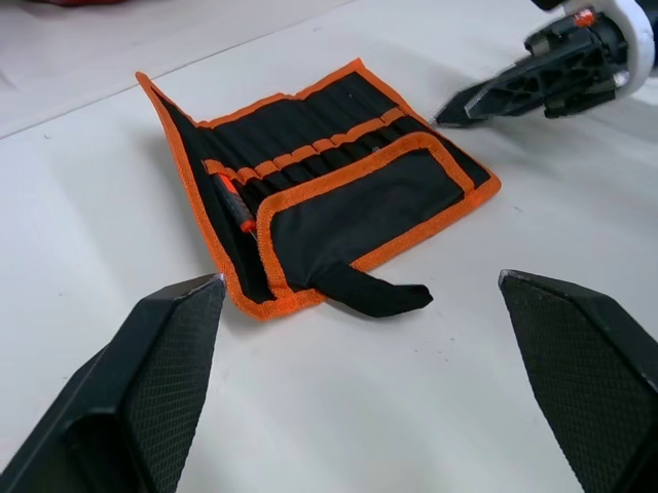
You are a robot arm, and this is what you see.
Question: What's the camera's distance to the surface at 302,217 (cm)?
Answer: 23.9 cm

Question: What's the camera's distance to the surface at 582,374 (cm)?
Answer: 7.1 cm

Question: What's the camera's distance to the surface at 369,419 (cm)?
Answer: 17.2 cm

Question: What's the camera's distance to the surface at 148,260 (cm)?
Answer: 22.2 cm

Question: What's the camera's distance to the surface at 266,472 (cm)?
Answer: 15.9 cm

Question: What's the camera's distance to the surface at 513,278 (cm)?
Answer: 9.7 cm

